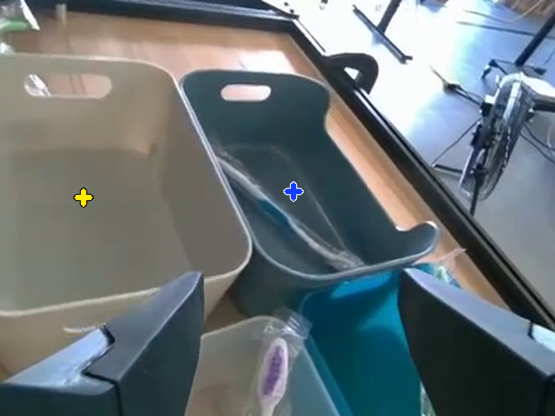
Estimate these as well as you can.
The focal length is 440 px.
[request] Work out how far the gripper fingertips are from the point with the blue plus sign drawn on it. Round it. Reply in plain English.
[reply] Close to 29cm.
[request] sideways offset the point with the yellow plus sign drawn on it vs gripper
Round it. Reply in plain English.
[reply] Something like 15cm to the left.
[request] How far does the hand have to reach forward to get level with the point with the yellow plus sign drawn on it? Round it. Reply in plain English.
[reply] 21cm ahead.
